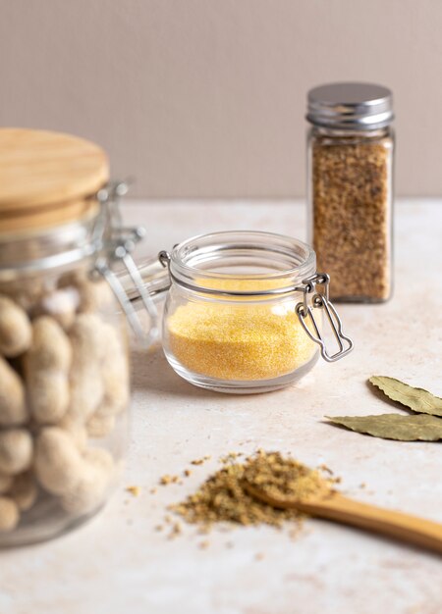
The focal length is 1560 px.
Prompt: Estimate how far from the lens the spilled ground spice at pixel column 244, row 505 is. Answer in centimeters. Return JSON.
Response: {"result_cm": 60.3}

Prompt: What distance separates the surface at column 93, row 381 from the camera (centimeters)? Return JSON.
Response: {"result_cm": 56.6}

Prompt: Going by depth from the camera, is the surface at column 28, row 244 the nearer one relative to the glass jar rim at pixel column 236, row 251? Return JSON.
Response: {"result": true}

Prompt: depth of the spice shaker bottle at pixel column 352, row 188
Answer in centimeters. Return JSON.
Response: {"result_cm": 77.5}

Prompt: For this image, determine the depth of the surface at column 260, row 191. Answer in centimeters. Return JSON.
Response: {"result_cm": 100.0}

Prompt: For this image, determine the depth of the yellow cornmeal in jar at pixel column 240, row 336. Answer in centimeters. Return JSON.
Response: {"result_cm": 67.7}

